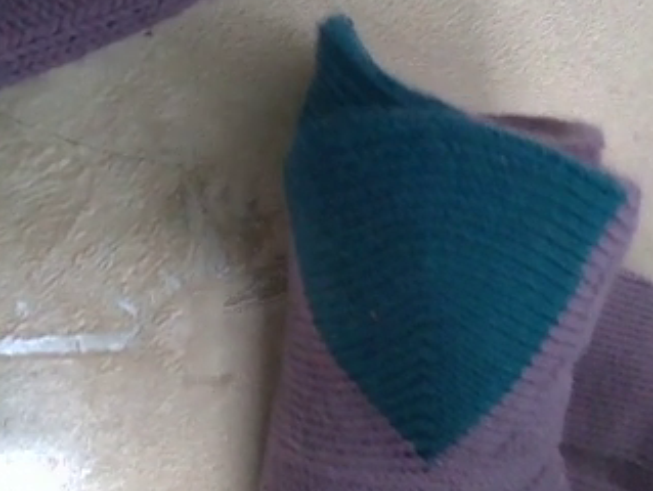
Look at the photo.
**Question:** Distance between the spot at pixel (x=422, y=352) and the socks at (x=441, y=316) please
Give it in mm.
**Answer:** Straight line: 6 mm.

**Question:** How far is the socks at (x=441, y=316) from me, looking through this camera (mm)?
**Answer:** Looks like 108 mm.

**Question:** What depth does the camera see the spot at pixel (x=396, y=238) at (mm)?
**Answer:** It's roughly 108 mm from the lens.

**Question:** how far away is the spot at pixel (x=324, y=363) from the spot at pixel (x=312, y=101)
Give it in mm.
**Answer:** It's about 38 mm.

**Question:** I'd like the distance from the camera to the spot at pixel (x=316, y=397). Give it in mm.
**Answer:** Approximately 121 mm.

